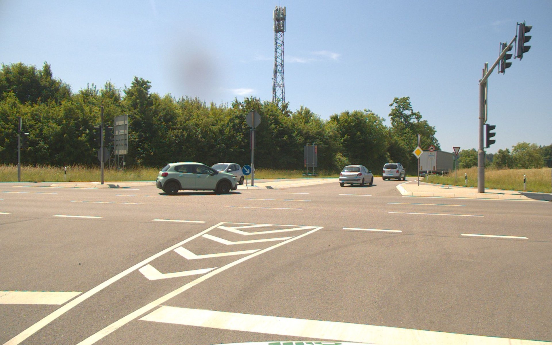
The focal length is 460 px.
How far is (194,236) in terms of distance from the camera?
10.2 m

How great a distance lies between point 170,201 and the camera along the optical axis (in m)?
19.2

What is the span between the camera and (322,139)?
7427 cm

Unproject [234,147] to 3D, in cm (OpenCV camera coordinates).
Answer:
(-583, -273, 5834)

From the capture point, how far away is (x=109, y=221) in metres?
12.6

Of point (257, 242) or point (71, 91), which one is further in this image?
point (71, 91)

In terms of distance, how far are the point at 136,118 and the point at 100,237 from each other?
49.4m

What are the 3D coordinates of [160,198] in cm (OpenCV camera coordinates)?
(-524, 120, 2023)

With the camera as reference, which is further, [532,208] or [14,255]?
[532,208]

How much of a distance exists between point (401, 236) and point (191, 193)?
1418cm

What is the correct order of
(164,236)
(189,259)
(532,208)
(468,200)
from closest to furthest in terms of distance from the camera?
(189,259) < (164,236) < (532,208) < (468,200)

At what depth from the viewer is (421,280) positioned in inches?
261

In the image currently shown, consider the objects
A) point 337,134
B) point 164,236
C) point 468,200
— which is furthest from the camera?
point 337,134

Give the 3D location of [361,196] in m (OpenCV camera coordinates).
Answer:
(3.82, 1.21, 21.77)

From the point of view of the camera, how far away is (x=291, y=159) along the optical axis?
65955mm

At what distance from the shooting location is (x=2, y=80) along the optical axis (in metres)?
54.2

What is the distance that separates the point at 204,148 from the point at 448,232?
4864 centimetres

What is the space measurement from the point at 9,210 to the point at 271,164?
4977 cm

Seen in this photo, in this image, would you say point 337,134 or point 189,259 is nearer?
point 189,259

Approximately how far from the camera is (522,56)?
56.6 ft

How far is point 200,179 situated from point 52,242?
1346 centimetres

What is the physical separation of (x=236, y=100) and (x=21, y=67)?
2864 centimetres

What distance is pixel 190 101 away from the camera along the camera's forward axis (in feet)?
220
